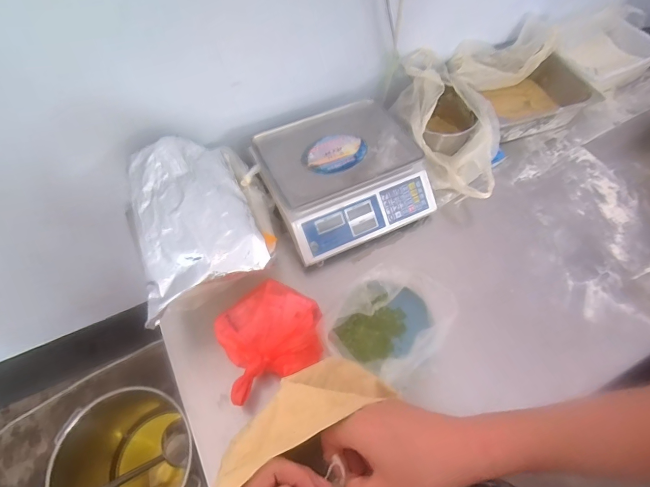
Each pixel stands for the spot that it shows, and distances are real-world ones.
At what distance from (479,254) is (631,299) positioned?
0.306 meters

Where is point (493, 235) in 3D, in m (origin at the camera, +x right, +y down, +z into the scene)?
(0.387, -0.018, 0.873)

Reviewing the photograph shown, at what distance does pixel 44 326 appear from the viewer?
1.384 metres

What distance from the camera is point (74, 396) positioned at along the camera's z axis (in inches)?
56.16

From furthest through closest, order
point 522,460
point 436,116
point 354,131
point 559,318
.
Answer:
point 436,116 → point 354,131 → point 559,318 → point 522,460

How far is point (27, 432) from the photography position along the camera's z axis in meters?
1.365

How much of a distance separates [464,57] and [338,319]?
838 mm

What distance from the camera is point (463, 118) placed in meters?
0.987

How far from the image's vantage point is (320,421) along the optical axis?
0.355 m

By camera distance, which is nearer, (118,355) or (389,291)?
(389,291)

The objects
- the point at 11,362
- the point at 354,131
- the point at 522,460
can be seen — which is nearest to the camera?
the point at 522,460

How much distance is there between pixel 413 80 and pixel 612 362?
74.4 cm

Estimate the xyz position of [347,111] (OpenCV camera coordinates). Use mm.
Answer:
(55, -319, 915)

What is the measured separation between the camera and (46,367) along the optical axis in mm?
1397

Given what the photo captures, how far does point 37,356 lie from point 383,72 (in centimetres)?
152.4

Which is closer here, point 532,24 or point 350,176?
point 350,176

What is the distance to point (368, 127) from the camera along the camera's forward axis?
34.94 inches

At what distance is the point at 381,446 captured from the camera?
32.3 centimetres

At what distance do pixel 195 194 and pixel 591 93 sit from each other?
1054 mm

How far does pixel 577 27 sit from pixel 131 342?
1.943 m

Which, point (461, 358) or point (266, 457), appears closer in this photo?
point (266, 457)

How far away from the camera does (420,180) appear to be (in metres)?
0.849

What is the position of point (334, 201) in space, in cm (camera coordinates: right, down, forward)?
(2.0, -8.9, 79.4)
